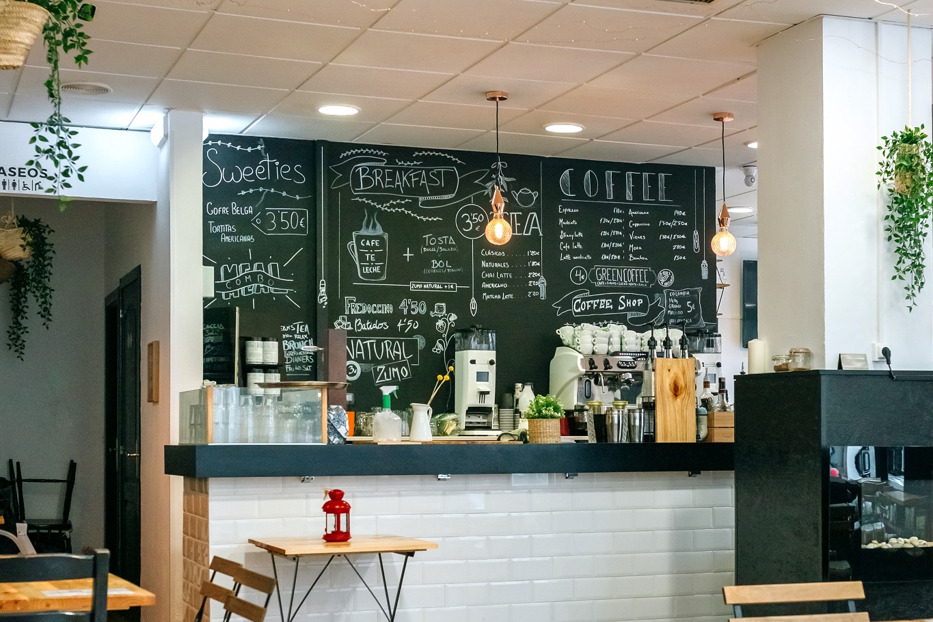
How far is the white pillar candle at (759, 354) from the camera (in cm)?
559.0
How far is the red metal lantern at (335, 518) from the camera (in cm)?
518.0
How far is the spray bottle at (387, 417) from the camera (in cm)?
638.7
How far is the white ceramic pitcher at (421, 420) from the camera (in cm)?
666.4
